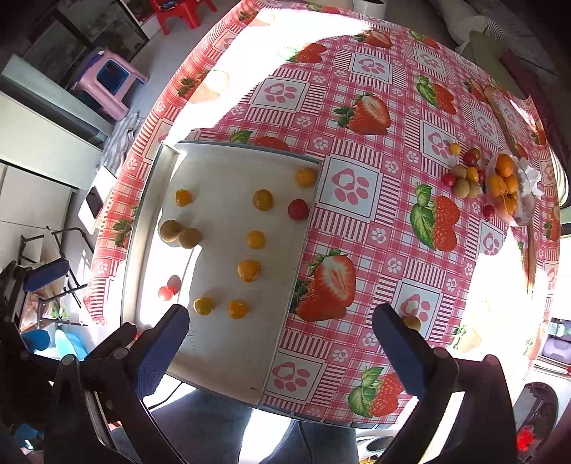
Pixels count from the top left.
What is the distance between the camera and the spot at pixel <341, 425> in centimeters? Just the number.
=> 21.7
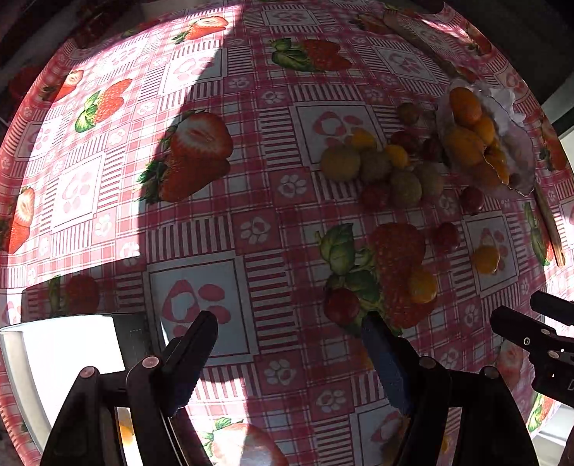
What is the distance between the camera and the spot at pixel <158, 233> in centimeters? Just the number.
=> 15.3
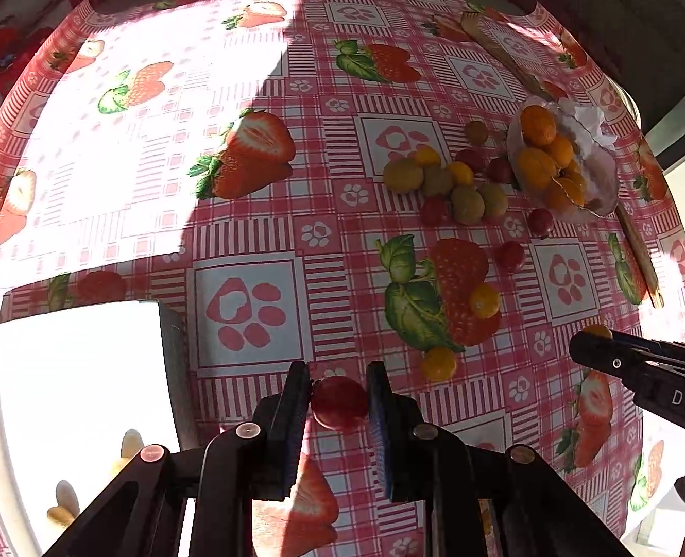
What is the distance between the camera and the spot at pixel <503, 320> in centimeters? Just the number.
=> 20.2
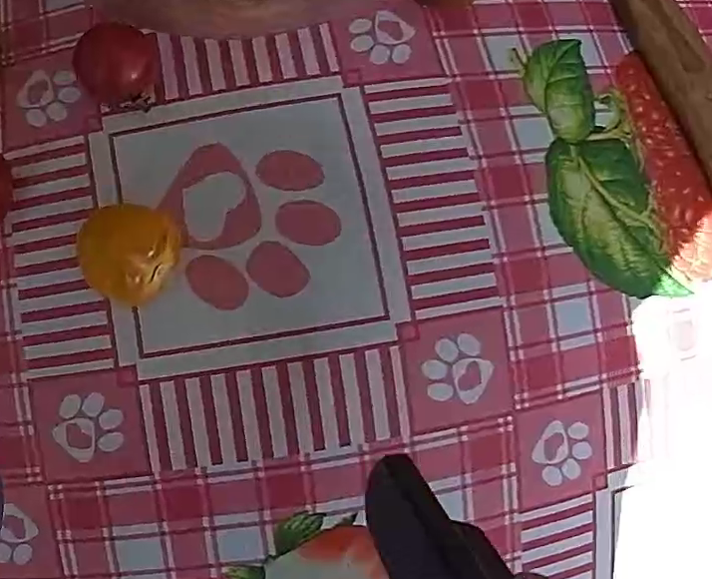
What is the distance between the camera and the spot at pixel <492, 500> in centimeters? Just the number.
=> 15.9
